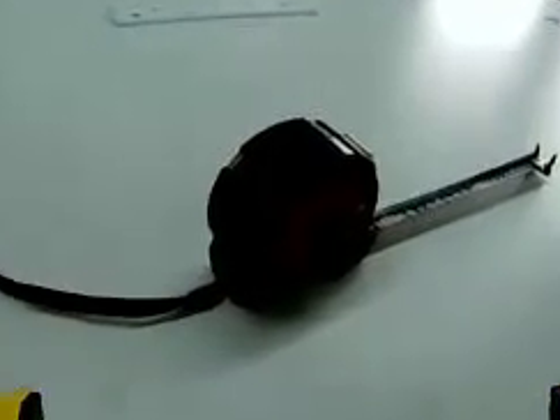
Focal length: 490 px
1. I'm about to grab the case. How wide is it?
3.4 in
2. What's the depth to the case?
8.3 in
